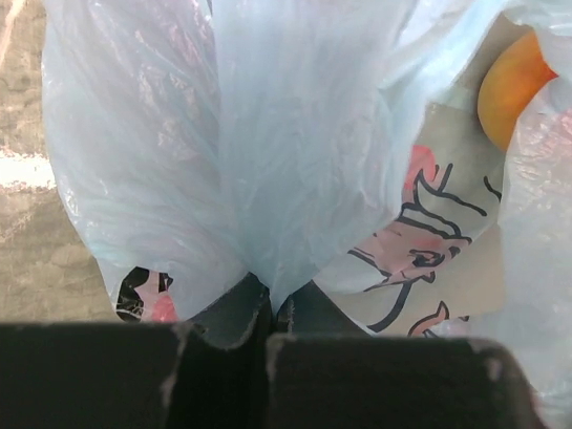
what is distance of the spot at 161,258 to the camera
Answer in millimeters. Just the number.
179
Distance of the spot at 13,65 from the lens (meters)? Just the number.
0.175
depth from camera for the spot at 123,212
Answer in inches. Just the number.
7.2
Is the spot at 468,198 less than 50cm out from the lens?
Yes.
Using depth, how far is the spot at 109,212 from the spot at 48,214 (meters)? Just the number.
0.038
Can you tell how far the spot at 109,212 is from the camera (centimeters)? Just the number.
18.4
